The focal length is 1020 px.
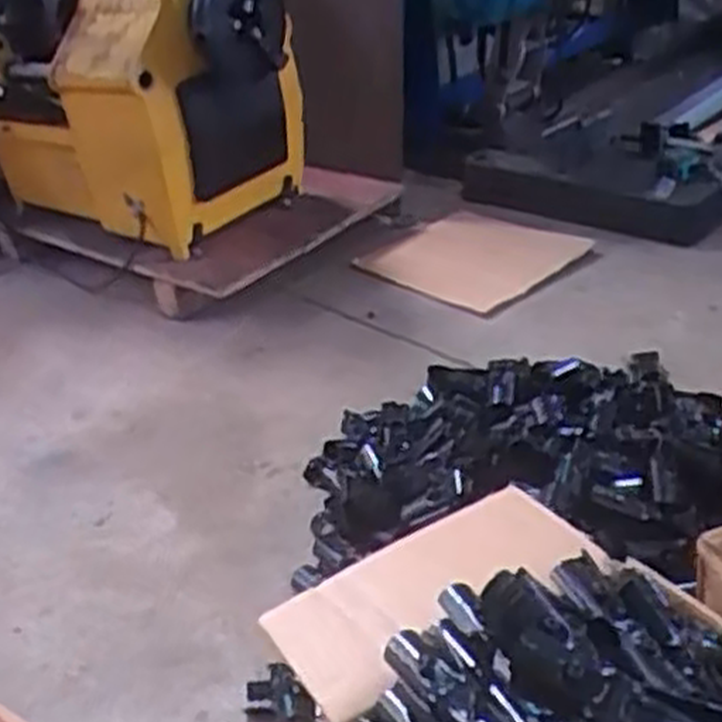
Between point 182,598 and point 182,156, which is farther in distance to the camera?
point 182,156

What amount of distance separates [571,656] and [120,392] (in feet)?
2.925

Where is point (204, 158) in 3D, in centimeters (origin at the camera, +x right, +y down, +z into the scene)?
(-22.4, -28.8, 146.0)

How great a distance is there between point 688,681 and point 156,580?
60.2 centimetres

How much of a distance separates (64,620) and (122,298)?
2.189 ft

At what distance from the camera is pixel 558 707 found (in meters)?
0.640

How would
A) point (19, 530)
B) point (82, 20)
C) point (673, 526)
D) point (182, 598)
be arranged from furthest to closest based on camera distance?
point (82, 20) → point (19, 530) → point (182, 598) → point (673, 526)

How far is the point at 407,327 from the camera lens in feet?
4.660

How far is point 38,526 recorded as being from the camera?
1.181 m

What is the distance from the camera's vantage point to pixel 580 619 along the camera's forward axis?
696mm

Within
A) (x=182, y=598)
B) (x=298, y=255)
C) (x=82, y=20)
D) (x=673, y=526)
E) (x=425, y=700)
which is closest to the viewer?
(x=425, y=700)

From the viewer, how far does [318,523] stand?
1078mm

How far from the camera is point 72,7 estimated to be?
1481 millimetres

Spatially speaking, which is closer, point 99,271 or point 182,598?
point 182,598

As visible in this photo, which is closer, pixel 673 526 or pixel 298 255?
pixel 673 526

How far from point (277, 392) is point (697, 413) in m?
0.527

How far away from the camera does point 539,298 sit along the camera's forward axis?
142.0cm

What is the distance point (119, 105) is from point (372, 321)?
459 millimetres

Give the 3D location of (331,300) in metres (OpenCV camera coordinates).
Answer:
(-0.045, -0.092, 1.545)

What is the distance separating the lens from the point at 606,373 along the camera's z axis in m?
1.197

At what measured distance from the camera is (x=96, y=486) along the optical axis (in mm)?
1217

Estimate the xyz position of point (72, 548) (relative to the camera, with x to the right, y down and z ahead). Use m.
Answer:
(-0.319, 0.208, 1.145)

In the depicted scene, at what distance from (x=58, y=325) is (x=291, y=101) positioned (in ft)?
1.633
